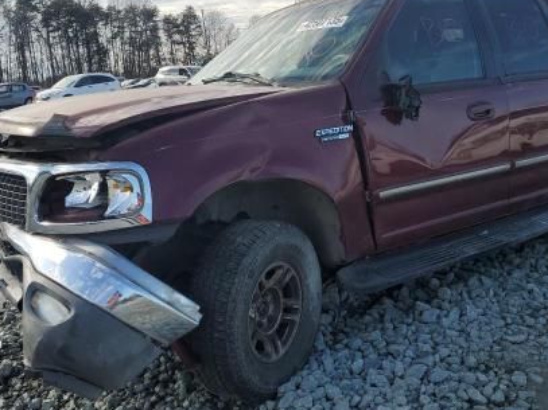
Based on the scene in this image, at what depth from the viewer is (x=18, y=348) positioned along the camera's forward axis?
3.95 m

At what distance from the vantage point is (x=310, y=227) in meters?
3.49

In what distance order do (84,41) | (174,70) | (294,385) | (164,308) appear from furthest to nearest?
(84,41) > (174,70) > (294,385) > (164,308)

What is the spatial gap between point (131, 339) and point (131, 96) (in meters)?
1.39

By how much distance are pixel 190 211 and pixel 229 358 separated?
67 centimetres

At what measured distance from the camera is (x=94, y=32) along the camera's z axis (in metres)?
73.2

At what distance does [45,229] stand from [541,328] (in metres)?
2.72

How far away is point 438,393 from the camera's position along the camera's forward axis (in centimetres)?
306

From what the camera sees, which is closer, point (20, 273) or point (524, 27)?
point (20, 273)

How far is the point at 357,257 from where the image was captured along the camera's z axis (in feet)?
11.7

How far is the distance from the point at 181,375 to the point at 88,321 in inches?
37.3

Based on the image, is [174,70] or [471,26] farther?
[174,70]

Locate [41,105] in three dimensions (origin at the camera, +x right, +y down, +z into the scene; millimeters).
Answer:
(-1218, -525, 3511)

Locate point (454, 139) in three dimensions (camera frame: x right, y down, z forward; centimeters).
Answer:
(108, -40, 384)

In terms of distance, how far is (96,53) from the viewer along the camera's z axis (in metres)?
74.4

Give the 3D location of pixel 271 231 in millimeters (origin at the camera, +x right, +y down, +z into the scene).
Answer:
(-11, 126, 3090)

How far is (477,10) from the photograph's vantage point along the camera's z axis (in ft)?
13.7

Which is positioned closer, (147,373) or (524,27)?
(147,373)

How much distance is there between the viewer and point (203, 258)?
3.02 m

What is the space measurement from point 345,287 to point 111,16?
7599 cm

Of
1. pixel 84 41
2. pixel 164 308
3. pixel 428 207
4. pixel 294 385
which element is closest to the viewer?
pixel 164 308

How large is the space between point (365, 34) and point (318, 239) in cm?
120

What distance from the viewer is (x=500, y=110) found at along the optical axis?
4093 mm
